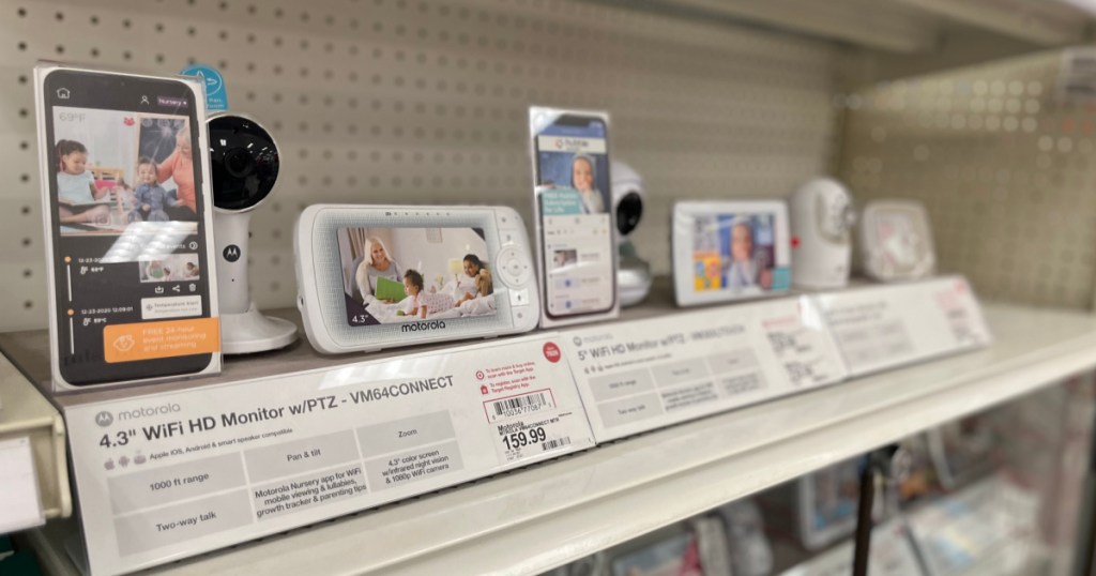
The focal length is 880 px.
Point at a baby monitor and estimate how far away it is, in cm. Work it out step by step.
Pixel: (412, 274)
Edge pixels: (299, 276), (533, 274)
Apparent span = √((533 − 299)² + (276 − 274)²) = 234 px
True span ≈ 14.7 cm
Distance = focal length × true span ÷ apparent span = 880 × 14.7 ÷ 234 = 55.3 cm
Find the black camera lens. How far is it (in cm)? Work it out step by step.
Pixel: (241, 162)
Edge pixels: (237, 117), (244, 209)
Apparent span = √((244 − 237)² + (209 − 117)²) = 92 px
True span ≈ 5.4 cm
Distance = focal length × true span ÷ apparent span = 880 × 5.4 ÷ 92 = 51.7 cm
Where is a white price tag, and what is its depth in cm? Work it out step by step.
Pixel: (311, 444)
Edge pixels: (84, 493), (575, 392)
Apparent span = √((575 − 84)² + (493 − 392)²) = 501 px
True span ≈ 26.7 cm
Distance = focal length × true span ÷ apparent span = 880 × 26.7 ÷ 501 = 46.9 cm
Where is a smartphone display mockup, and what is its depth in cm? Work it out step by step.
Pixel: (125, 226)
Edge pixels: (111, 73), (140, 380)
Apparent span = √((140 − 111)² + (380 − 73)²) = 308 px
True span ≈ 16.1 cm
Distance = focal length × true span ÷ apparent span = 880 × 16.1 ÷ 308 = 46.0 cm
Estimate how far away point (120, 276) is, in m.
0.460
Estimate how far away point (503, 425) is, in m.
0.535
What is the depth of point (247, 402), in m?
0.469
